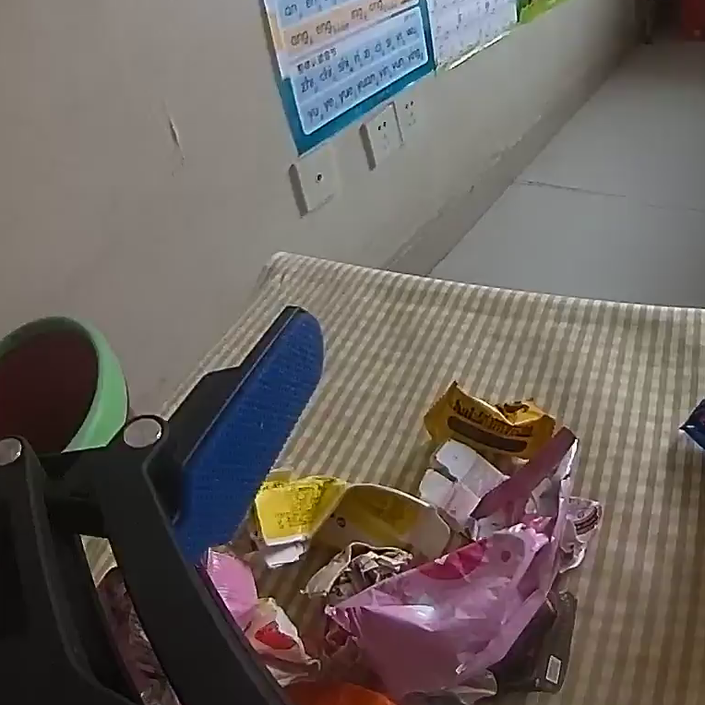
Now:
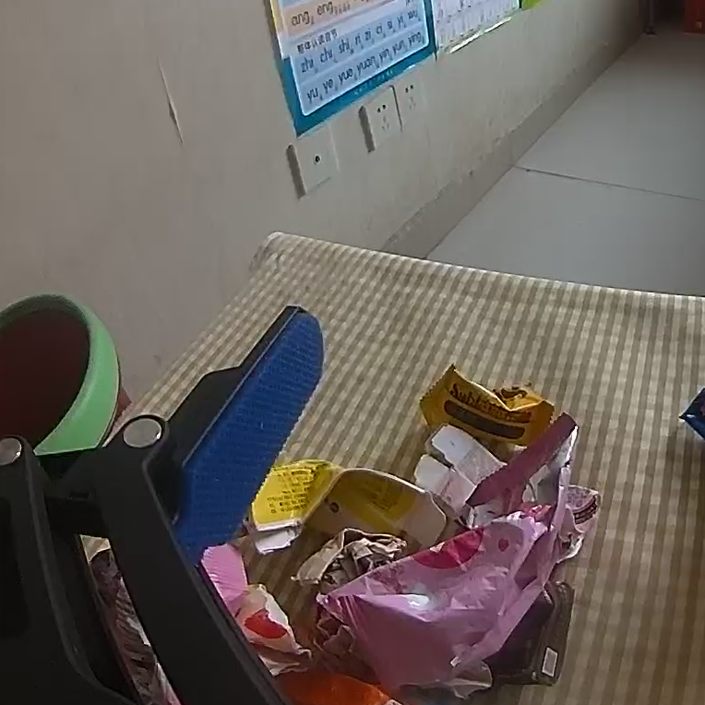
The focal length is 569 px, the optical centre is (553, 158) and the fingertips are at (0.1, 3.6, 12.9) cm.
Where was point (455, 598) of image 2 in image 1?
[459, 608]
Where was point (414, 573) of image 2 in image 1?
[419, 584]
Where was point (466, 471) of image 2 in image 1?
[470, 485]
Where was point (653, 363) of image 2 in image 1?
[653, 375]
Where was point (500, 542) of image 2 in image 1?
[502, 553]
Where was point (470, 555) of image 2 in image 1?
[473, 566]
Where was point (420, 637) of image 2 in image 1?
[425, 646]
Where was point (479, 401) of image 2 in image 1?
[482, 416]
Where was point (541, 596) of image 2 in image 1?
[543, 606]
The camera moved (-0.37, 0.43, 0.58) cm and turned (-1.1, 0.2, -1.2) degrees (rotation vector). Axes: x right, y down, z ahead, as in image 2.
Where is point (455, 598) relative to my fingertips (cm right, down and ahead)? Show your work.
Match in image 1: (459, 608)
Lens distortion: too large to triangulate
Depth ≈ 16.0 cm
Right of the camera ≈ -3.6 cm
Down from the camera ≈ 16.2 cm
From the fingertips = (right, down, depth) − fingertips = (-3.6, 16.2, 16.0) − (0.1, 3.6, 12.9) = (-3.7, 12.6, 3.1) cm
Between the fingers? no
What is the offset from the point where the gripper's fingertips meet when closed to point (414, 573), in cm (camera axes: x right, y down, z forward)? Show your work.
Match in image 1: (419, 584)
Lens distortion: too large to triangulate
Depth ≈ 17.5 cm
Right of the camera ≈ -5.5 cm
Down from the camera ≈ 16.3 cm
From the fingertips = (right, down, depth) − fingertips = (-5.5, 16.3, 17.5) − (0.1, 3.6, 12.9) = (-5.6, 12.7, 4.6) cm
Between the fingers? no
